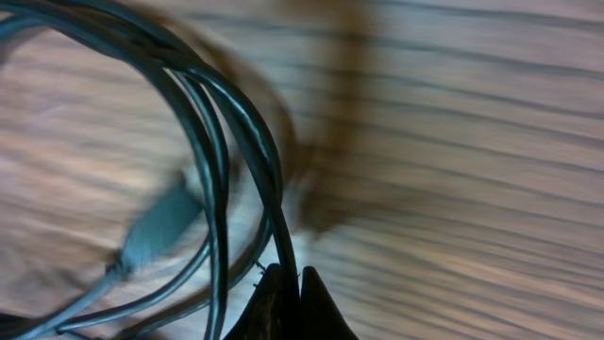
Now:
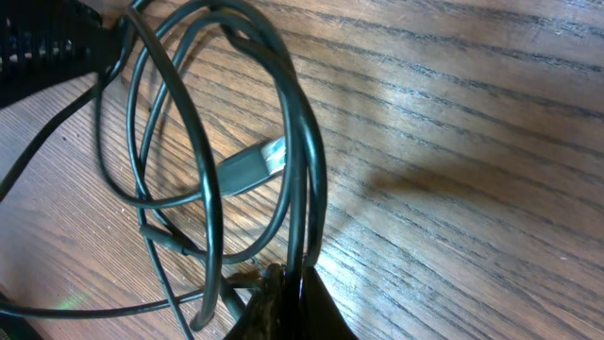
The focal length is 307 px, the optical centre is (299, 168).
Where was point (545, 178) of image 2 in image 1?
[293, 103]
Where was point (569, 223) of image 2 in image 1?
[324, 142]
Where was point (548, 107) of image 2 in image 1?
[273, 30]
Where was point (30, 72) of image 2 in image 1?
moved
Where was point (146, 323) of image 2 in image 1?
out of view
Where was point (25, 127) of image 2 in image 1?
out of view
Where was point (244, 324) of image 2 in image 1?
on the gripper
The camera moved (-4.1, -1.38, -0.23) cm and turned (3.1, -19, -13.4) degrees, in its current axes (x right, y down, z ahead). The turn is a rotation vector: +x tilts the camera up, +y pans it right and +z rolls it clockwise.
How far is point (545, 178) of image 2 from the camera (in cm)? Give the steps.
In image 1: (293, 103)
Lens distortion: small
Without the rotation = (293, 103) rotated by (-3.1, 19, 13.4) degrees = (411, 130)
Shift in x = 411 - 545 = -134 px
Pixels from centre = 411 - 299 = 112 px
Depth = (focal length · move right - pixels from centre · move ahead) / shift = (307 · (-4.1) - 112 · (-0.23)) / (-134) = (-1258.7 - (-25.76)) / (-134) = -1232.94 / (-134) = 9.2 cm
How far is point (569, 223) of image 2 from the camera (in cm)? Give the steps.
In image 1: (324, 142)
Lens distortion: small
Without the rotation = (324, 142) rotated by (-3.1, 19, 13.4) degrees = (436, 177)
Shift in x = 436 - 569 = -133 px
Pixels from centre = 436 - 299 = 137 px
Depth = (focal length · move right - pixels from centre · move ahead) / shift = (307 · (-4.1) - 137 · (-0.23)) / (-133) = (-1258.7 - (-31.51)) / (-133) = -1227.19 / (-133) = 9.2 cm
